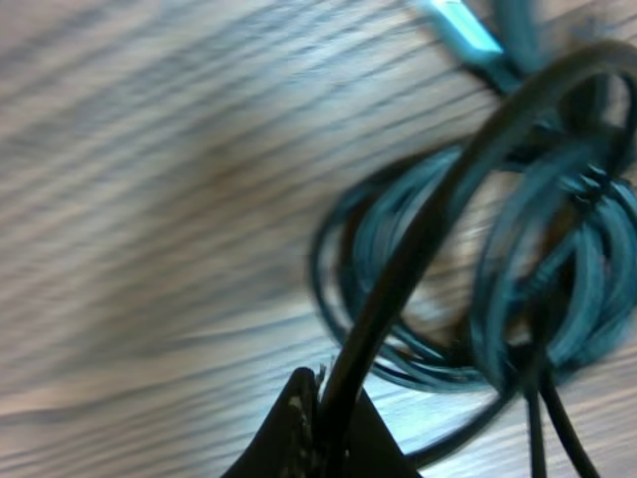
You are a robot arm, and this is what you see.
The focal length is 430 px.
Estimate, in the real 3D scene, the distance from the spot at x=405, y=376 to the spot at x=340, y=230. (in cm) around 6.1 cm
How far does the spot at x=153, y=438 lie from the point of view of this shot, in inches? around 6.3 in
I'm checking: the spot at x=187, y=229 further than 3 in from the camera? yep
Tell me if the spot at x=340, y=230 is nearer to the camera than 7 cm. nope
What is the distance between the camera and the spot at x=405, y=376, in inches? around 6.3 in
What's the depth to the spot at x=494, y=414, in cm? around 16.8 cm
